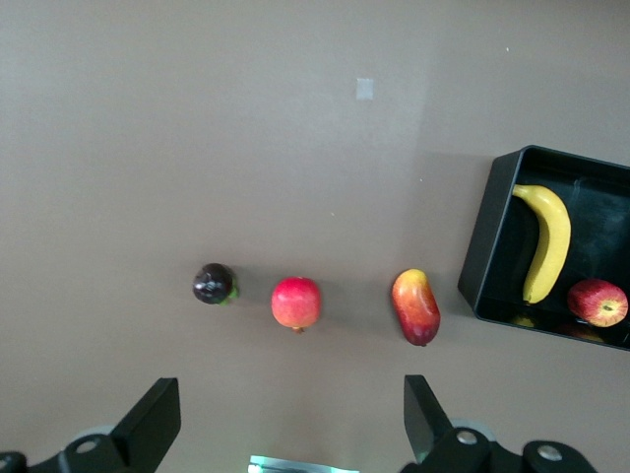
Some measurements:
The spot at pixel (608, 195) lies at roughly 0.587 m from the camera.
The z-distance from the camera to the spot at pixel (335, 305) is 0.623 m.
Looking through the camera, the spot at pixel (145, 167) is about 0.589 m away.
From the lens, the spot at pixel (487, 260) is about 0.514 m away.
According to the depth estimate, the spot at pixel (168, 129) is 0.578 m from the camera.
